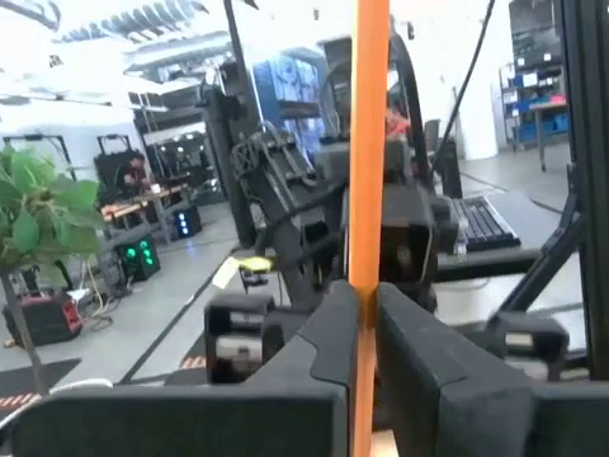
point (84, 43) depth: 4777 millimetres.
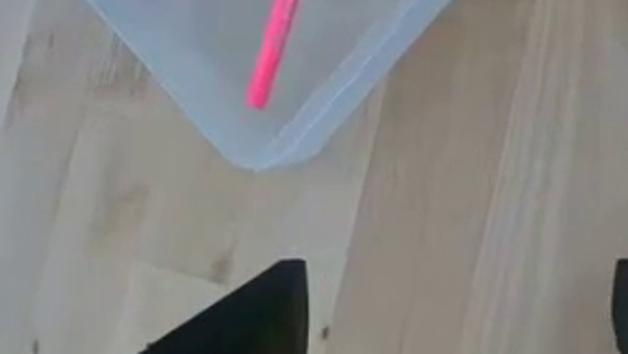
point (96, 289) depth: 303 millimetres.
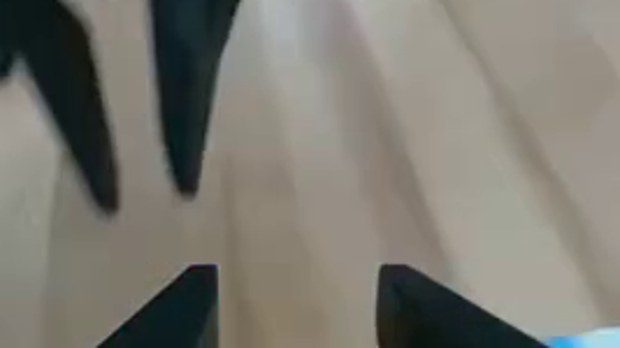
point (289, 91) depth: 325 millimetres.
